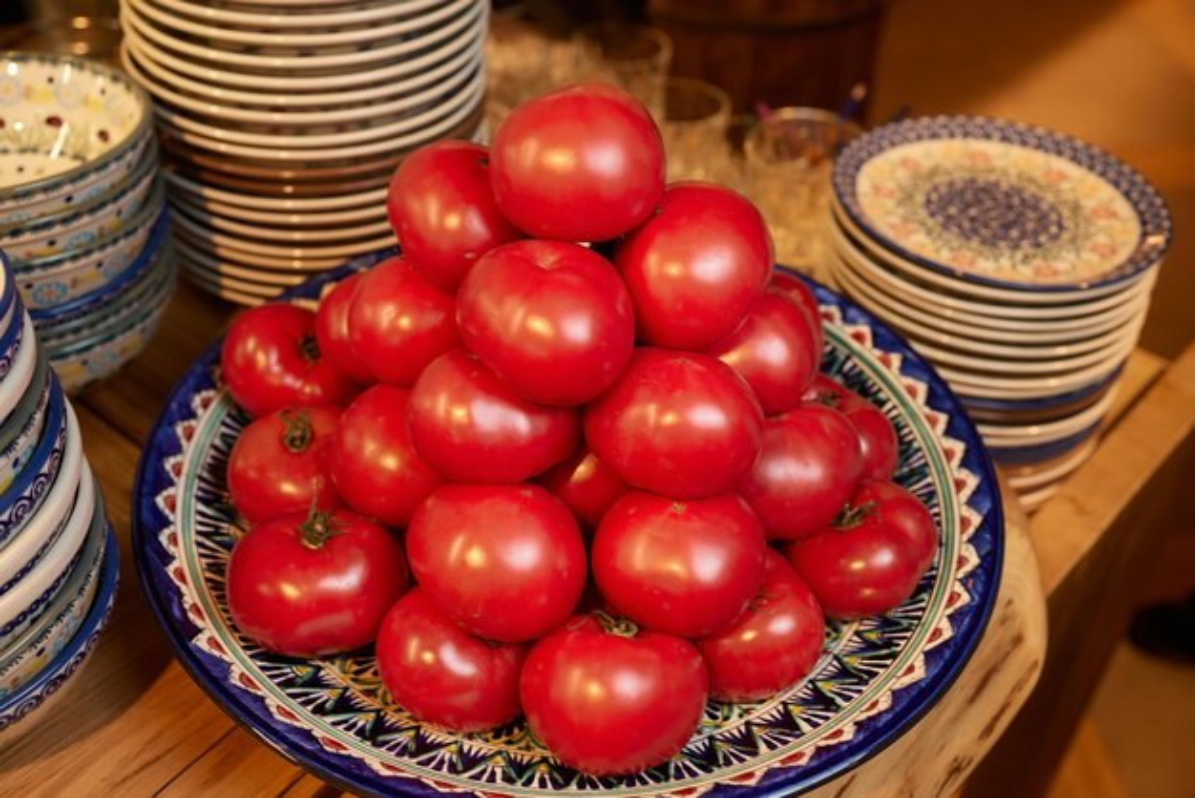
| real distance the decorative plate with blue center at x=1003, y=205 to the pile of red tomatoes at x=560, y=451 | 0.387m |
| sensor-to-decorative plate with blue center at x=1003, y=205 distance | 1.029m |
| breadth of the pile of red tomatoes | 0.316m |
| grip width for the red tomato at x=613, y=695 | 0.077m |
| the red tomato at x=613, y=695 observed depth | 0.738m |
| object length the decorative plate with blue center at x=1003, y=205 | 0.198m |
